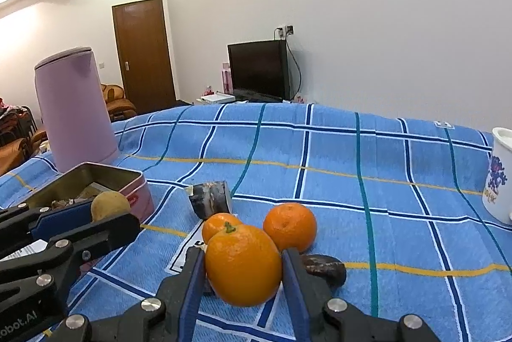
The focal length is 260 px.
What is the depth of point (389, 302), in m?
0.155
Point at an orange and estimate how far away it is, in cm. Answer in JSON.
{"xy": [244, 270], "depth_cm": 10.6}
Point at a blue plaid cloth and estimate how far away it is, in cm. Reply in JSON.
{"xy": [392, 191], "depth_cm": 28.0}
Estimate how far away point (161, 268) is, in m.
0.215
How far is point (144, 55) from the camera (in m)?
3.783
